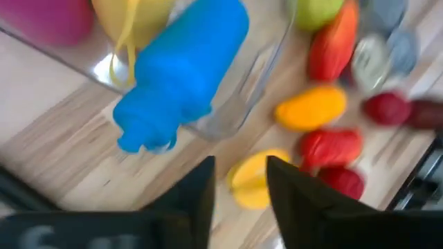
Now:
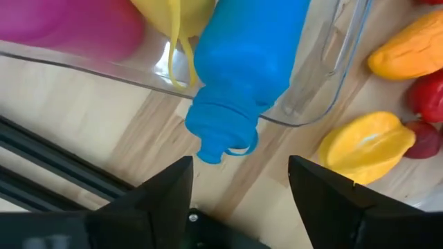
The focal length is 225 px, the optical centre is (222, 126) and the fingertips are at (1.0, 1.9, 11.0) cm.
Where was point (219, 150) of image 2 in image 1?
[139, 141]
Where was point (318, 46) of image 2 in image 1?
[238, 88]
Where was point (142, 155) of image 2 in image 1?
[50, 149]
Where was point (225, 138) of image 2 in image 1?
[149, 131]
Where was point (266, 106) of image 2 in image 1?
[189, 116]
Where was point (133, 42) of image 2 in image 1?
[77, 34]
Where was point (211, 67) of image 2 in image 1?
[150, 68]
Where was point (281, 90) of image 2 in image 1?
[204, 109]
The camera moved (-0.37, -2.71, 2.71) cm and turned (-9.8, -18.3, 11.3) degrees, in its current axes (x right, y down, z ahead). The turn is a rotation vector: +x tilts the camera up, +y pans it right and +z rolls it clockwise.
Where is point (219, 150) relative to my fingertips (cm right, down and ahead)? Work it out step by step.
Match in image 1: (139, 141)
Lens distortion: small
Corrected for the turn = (139, 141) rotated by (9.8, 18.3, -11.3) degrees = (215, 111)
Parallax in y = 111 - 150 = -39 px
Pixels from centre = 111 - 126 = -15 px
Depth = (focal length × move down - pixels from centre × move ahead) / parallax = (225 × (-2.71) - (-15) × 2.71) / (-39) = (-609.75 - (-40.65)) / (-39) = -569.1 / (-39) = 14.6 cm
Right of the camera = (x - centre x) × depth / focal length = (219 - 222) × 14.6 / 225 = -0.2 cm
Down from the camera = (y - centre y) × depth / focal length = (150 - 126) × 14.6 / 225 = 1.6 cm
Offset = (right, down, depth) - fingertips = (-0.2, 1.6, 14.6) - (1.0, 1.9, 11.0) = (-1.2, -0.3, 3.6) cm
Between the fingers? no
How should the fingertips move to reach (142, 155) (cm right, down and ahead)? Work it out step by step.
Match in image 1: (50, 149)
Lens distortion: small
Corrected for the turn = (50, 149) rotated by (9.8, 18.3, -11.3) degrees = (148, 131)
Parallax in y = 131 - 155 = -24 px
Pixels from centre = 131 - 126 = 5 px
Depth = (focal length × move down - pixels from centre × move ahead) / parallax = (225 × (-2.71) - 5 × 2.71) / (-24) = (-609.75 - 13.55) / (-24) = -623.3 / (-24) = 26.0 cm
Right of the camera = (x - centre x) × depth / focal length = (142 - 222) × 26.0 / 225 = -9.2 cm
Down from the camera = (y - centre y) × depth / focal length = (155 - 126) × 26.0 / 225 = 3.4 cm
Offset = (right, down, depth) - fingertips = (-9.2, 3.4, 26.0) - (1.0, 1.9, 11.0) = (-10.2, 1.5, 15.0) cm
Between the fingers? no
